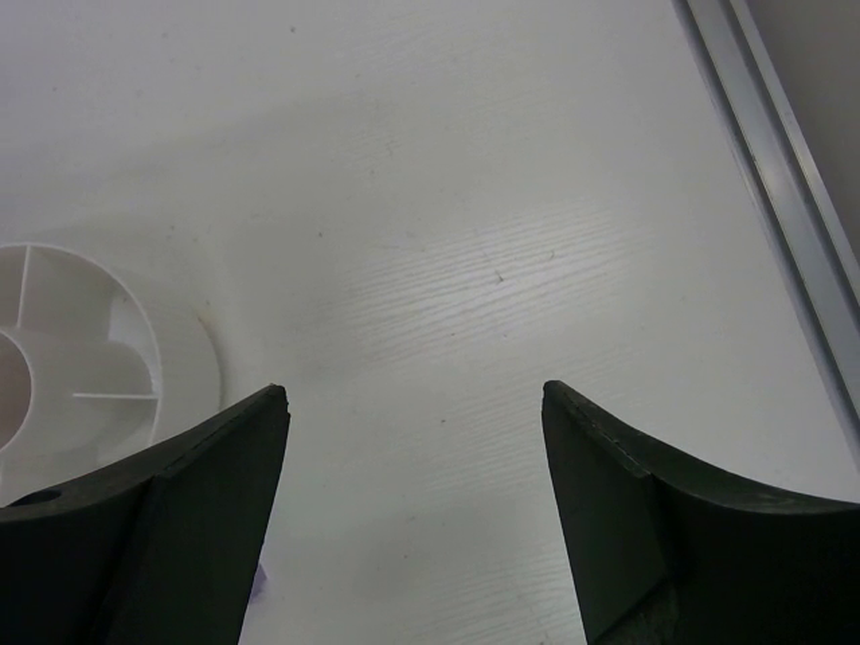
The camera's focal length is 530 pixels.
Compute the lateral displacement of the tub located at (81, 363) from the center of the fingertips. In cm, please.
16.9 centimeters left

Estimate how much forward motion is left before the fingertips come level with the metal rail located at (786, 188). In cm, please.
22.1 centimeters

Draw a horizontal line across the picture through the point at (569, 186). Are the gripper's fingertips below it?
yes

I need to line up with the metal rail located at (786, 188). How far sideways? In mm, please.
249 millimeters right

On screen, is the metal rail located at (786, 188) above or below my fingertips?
above

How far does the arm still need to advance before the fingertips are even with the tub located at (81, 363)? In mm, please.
74 millimeters

